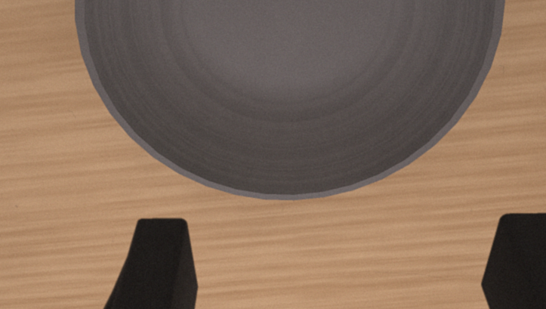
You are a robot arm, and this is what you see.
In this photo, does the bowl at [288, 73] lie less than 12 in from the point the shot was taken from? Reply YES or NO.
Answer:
YES.
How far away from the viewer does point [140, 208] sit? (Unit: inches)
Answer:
10.6
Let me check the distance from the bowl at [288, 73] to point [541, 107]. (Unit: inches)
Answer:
4.2
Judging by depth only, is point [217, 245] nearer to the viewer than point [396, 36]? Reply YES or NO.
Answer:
NO.
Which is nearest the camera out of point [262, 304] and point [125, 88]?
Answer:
point [125, 88]
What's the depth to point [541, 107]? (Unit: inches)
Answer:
9.3
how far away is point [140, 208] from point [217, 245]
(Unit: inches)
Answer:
1.7
